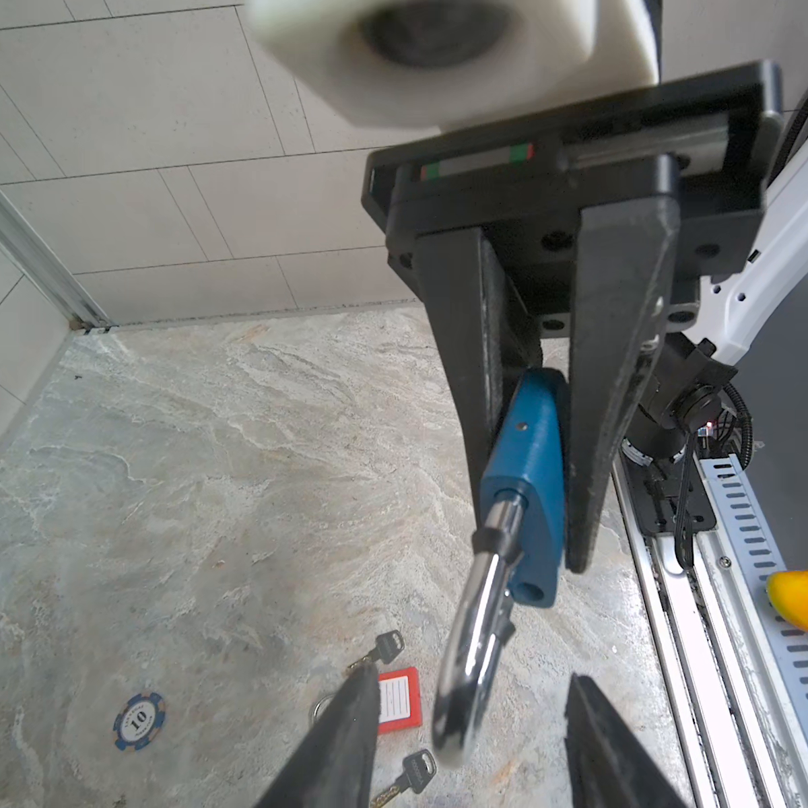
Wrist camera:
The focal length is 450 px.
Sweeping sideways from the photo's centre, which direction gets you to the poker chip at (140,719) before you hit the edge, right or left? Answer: Left.
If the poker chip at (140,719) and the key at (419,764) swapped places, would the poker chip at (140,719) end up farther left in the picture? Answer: No.
